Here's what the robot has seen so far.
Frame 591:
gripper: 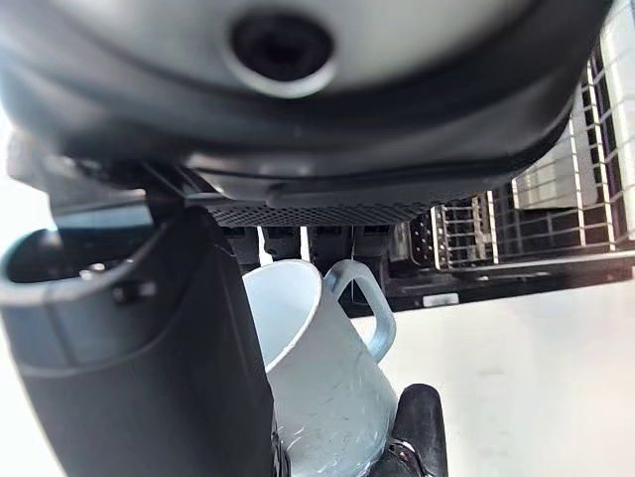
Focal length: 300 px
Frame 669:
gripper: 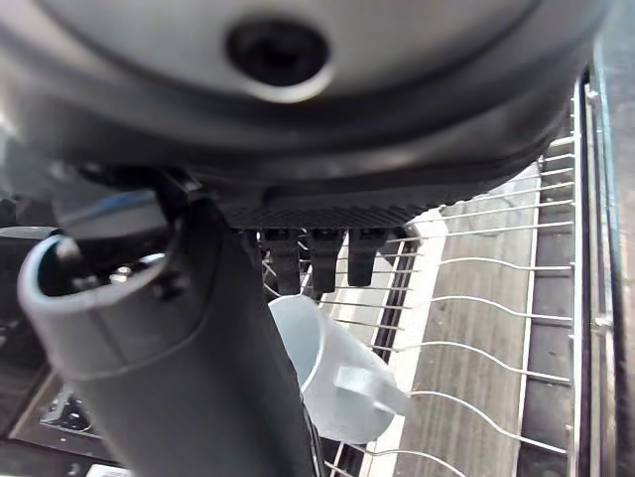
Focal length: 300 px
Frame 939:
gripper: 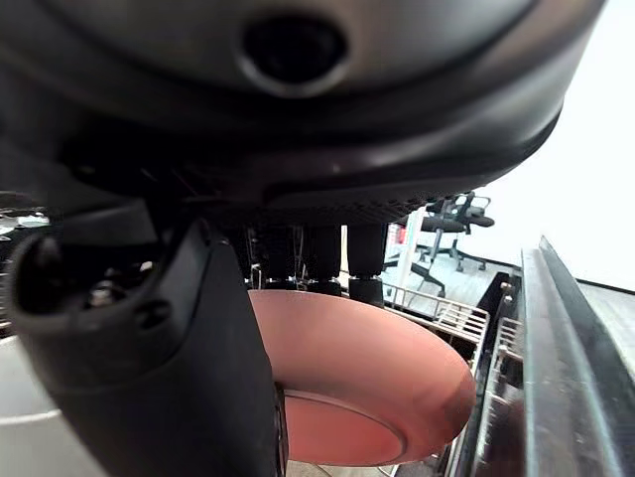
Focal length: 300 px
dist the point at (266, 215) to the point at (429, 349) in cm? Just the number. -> 9
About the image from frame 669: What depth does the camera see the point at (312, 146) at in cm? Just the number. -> 5
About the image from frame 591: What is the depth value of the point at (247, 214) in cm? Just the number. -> 9
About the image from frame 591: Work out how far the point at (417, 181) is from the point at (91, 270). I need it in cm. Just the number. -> 6
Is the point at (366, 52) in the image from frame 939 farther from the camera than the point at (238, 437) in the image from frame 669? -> No
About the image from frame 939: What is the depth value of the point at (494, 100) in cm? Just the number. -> 5
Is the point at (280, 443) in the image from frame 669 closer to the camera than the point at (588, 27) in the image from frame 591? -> No
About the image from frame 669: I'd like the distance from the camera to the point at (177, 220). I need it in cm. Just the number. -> 5
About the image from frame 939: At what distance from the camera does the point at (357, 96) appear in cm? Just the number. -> 5
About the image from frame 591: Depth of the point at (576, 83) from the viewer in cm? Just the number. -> 5
